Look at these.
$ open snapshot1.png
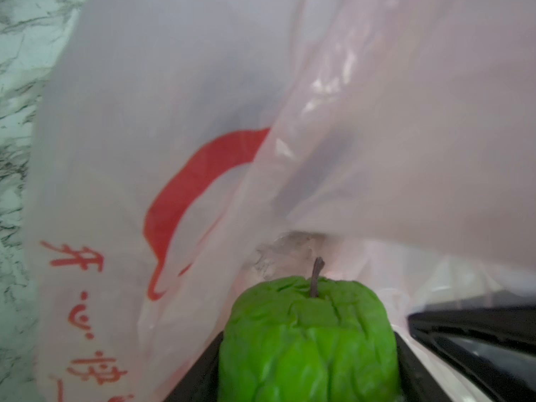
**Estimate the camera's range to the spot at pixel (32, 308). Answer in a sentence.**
It's about 18.5 centimetres away.

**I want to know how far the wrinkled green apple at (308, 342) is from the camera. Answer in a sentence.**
The camera is 6.5 centimetres from the wrinkled green apple at (308, 342).

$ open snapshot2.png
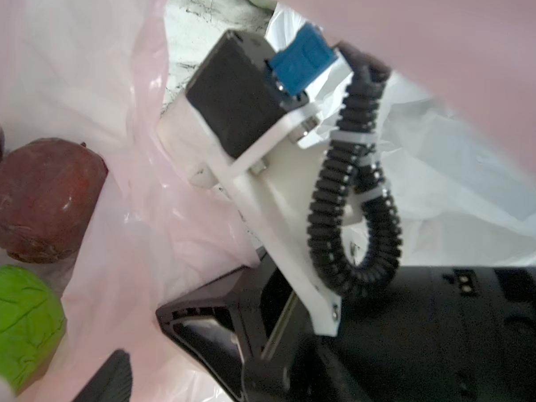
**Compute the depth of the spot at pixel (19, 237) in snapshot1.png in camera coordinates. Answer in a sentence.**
That's 19.3 centimetres.

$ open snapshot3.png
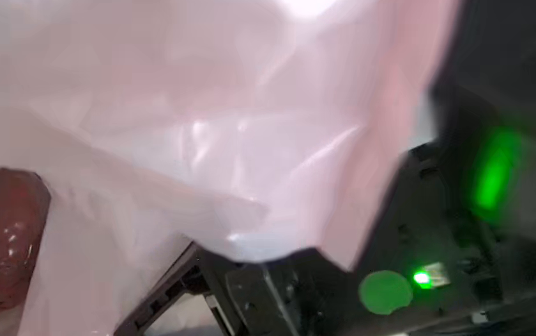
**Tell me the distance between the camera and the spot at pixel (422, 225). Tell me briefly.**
Maybe 13.7 centimetres.

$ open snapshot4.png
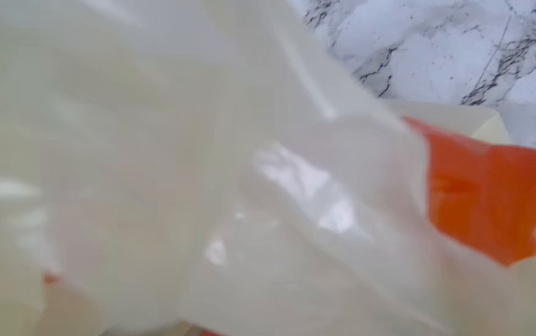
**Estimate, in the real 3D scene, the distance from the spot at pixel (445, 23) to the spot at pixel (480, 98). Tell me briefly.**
4.3 centimetres

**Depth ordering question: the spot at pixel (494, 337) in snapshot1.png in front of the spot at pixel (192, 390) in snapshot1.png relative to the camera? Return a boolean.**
False

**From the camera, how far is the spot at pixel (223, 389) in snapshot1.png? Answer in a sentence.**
I'd say 6.9 centimetres.

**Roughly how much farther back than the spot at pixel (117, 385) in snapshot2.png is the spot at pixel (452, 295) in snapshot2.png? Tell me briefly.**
2.5 centimetres more distance.

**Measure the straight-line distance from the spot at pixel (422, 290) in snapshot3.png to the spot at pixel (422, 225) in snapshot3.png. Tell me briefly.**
Around 1.8 centimetres.

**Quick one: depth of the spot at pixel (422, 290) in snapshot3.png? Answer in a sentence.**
The depth is 13.7 centimetres.

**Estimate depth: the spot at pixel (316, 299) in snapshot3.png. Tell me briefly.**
Depth: 14.6 centimetres.

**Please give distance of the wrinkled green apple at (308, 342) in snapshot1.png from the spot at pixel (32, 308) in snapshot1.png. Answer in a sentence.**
They're about 20.9 centimetres apart.

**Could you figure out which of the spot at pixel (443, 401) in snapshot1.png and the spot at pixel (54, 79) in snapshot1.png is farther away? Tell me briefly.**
Looks like the spot at pixel (54, 79) in snapshot1.png.

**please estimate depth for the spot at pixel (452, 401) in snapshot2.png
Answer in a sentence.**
It's 8.6 centimetres away.

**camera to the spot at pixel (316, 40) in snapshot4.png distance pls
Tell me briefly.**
Looks like 20.5 centimetres.

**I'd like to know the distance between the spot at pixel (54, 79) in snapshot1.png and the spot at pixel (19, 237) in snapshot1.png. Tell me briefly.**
About 12.0 centimetres, straight-line.

